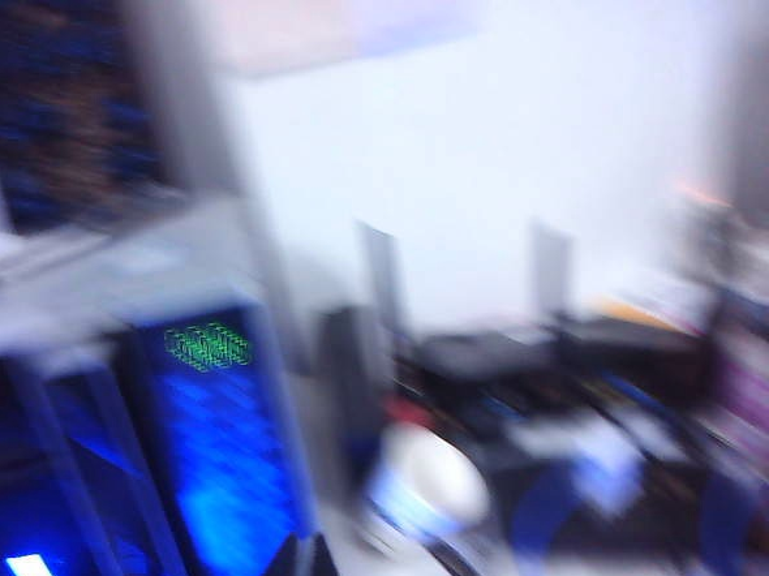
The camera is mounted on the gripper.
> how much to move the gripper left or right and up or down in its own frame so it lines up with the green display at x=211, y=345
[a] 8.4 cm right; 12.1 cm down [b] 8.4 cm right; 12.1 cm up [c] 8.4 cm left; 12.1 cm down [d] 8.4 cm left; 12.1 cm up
[c] 8.4 cm left; 12.1 cm down
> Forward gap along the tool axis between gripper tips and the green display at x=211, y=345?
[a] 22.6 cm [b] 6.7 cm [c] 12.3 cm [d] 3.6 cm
[a] 22.6 cm
